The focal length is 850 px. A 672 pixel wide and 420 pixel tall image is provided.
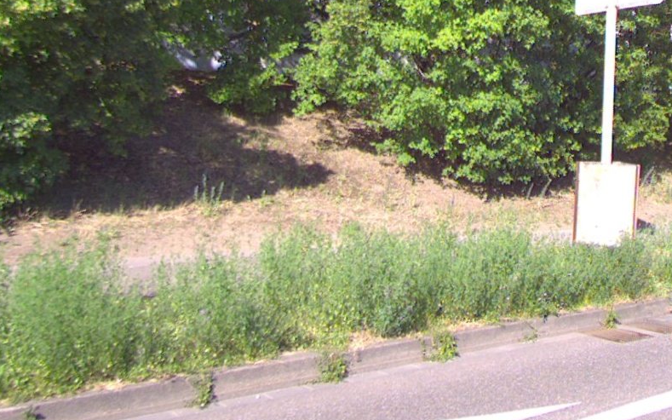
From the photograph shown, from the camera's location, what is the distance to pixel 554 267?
7.20 meters

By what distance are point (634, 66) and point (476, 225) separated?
5.12 meters

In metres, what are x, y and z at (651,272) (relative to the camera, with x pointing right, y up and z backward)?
(3.23, -0.61, -8.28)

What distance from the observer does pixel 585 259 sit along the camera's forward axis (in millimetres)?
7888

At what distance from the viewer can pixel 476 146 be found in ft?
45.0

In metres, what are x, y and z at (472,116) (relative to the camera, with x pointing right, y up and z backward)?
(2.33, 1.47, -13.54)

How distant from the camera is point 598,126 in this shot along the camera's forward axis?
49.5ft

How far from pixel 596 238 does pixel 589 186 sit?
3.32ft

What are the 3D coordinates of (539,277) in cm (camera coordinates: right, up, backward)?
(183, -57, -731)

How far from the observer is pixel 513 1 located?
1244 cm

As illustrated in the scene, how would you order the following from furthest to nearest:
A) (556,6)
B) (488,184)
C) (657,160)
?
(657,160), (488,184), (556,6)

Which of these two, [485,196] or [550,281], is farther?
[485,196]

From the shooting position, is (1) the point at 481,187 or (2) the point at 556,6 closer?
(2) the point at 556,6

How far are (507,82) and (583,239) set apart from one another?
6.22 metres

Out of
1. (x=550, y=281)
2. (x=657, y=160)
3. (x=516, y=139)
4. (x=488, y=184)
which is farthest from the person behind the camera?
(x=657, y=160)

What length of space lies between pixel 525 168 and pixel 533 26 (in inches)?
174

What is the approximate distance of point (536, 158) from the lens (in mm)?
14081

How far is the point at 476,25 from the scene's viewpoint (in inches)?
509

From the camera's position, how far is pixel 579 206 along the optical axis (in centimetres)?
915

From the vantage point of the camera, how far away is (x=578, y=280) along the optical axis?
25.0 feet

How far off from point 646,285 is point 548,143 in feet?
22.5

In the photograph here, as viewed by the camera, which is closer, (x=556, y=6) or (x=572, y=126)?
(x=556, y=6)

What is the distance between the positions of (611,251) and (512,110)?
568 cm
